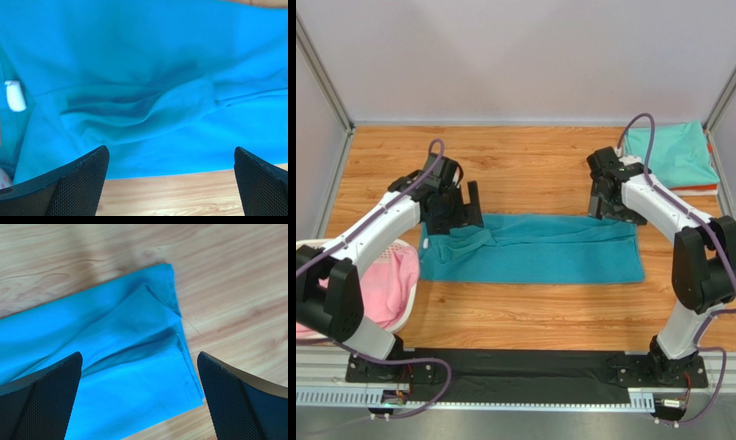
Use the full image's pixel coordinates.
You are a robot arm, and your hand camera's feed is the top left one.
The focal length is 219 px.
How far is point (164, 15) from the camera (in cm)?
20.2
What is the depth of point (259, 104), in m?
0.278
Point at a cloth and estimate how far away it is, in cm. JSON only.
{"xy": [180, 85], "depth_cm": 22.4}
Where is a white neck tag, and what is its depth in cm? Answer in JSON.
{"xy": [15, 95], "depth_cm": 19.2}
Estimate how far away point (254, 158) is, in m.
0.117
